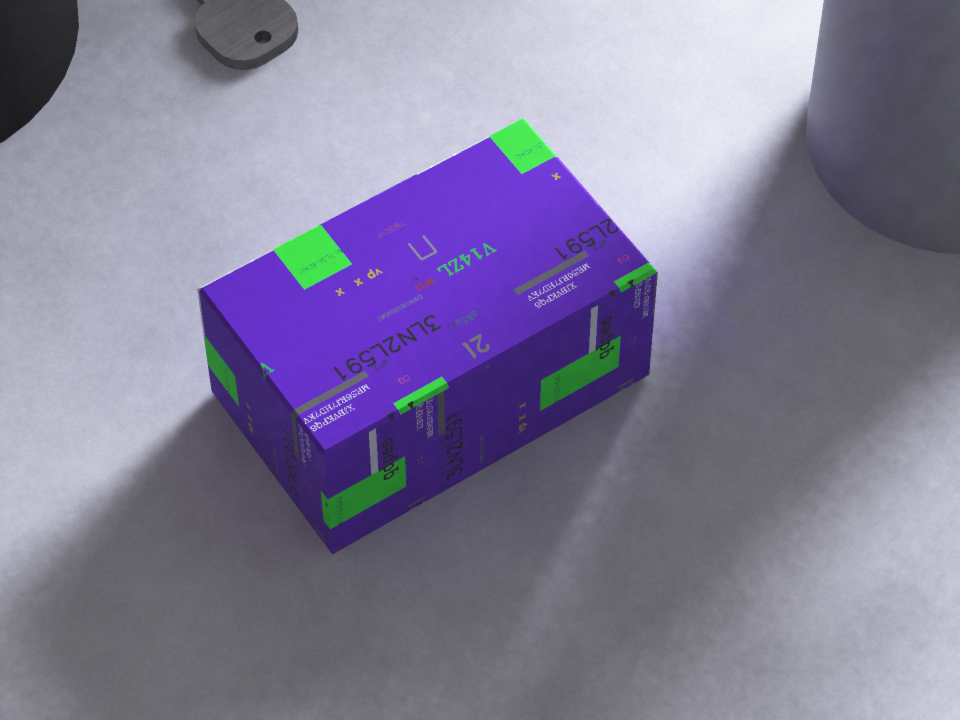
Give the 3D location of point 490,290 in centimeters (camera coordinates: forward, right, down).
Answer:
(58.7, 0.2, -1.4)

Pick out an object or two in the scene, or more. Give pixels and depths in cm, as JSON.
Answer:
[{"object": "box", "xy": [428, 332], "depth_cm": 58.1}]

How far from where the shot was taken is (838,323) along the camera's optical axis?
0.631 meters

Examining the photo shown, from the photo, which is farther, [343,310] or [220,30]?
[220,30]

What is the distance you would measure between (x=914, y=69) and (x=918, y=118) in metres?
0.015

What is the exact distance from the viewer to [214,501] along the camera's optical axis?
1.985 ft

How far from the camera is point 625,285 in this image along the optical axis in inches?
23.16

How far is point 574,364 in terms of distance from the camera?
59.9 cm

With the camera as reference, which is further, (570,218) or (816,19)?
(816,19)

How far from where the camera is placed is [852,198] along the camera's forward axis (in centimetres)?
64.2

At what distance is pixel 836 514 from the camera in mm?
603

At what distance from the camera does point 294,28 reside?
2.211 feet

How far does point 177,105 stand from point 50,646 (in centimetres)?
14.3

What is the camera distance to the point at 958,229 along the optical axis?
24.95 inches

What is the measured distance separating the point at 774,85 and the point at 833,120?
0.038 metres

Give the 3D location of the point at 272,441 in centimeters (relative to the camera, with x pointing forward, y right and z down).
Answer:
(59.5, -4.3, 1.7)

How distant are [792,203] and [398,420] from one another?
125mm
